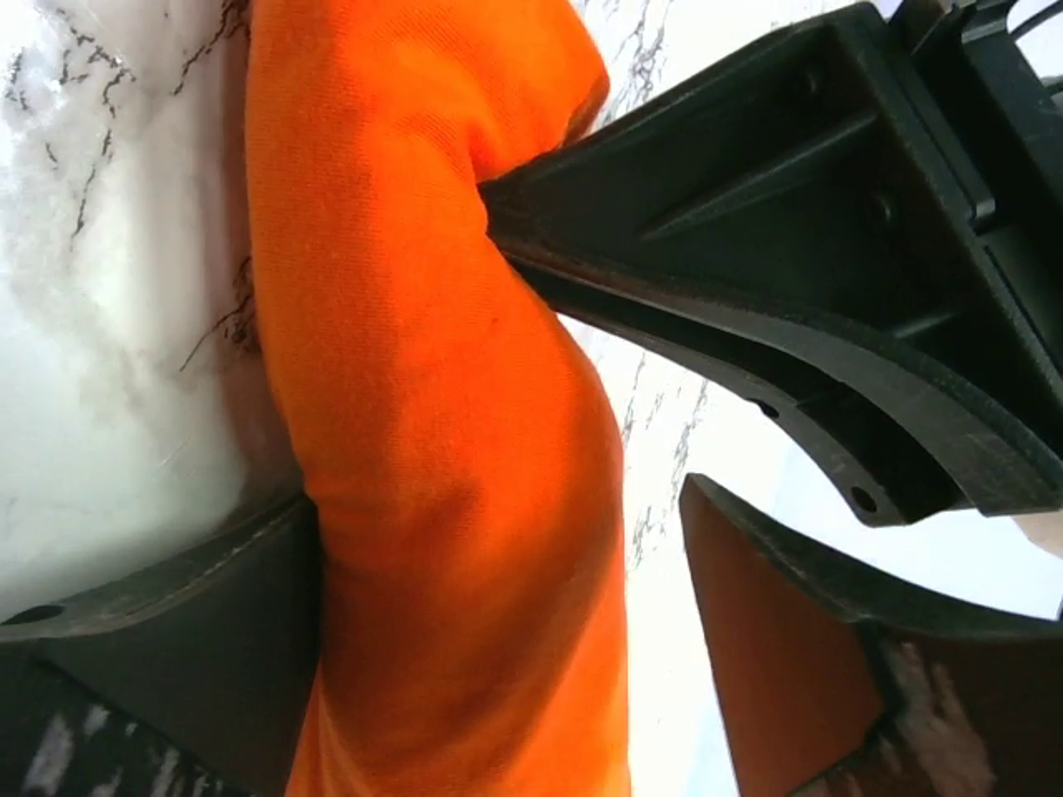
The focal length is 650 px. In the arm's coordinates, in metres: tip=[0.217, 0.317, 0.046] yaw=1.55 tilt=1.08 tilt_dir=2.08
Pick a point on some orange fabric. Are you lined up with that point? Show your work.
Orange fabric: pixel (449, 415)
Spot straight below the gripper: (389, 449)
Offset right in the picture ≈ -0.028 m, after correcting for the viewing angle (in raw pixels, the point is right of the landing spot)
Offset up in the picture ≈ 0.031 m
Picture right, in the arm's axes = (cos(yaw), sin(yaw)) = (cos(1.55), sin(1.55)) = (0.021, 1.000)
Picture up, in the arm's axes = (-sin(yaw), cos(yaw)) = (-1.000, 0.021)
Move = offset right × picture right + offset up × picture up = -0.028 × (0.021, 1.000) + 0.031 × (-1.000, 0.021) = (-0.032, -0.027) m
New position = tip + move = (0.217, 0.317) + (-0.032, -0.027) = (0.185, 0.290) m
Distance to move = √((-0.032)² + (-0.027)²) = 0.042 m
Lined up (within 0.02 m)? 0.042 ≥ 0.02, so no
